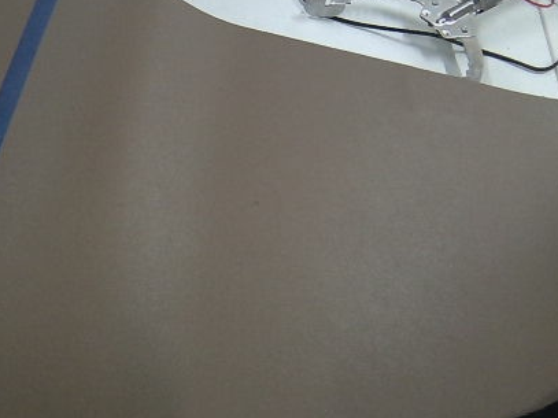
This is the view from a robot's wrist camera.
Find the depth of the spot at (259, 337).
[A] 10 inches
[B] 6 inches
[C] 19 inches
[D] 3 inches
[A] 10 inches
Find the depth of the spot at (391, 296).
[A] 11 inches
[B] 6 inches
[A] 11 inches
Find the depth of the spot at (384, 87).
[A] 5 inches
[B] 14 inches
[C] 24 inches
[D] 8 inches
[B] 14 inches
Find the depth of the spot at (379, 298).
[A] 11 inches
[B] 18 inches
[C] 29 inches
[A] 11 inches
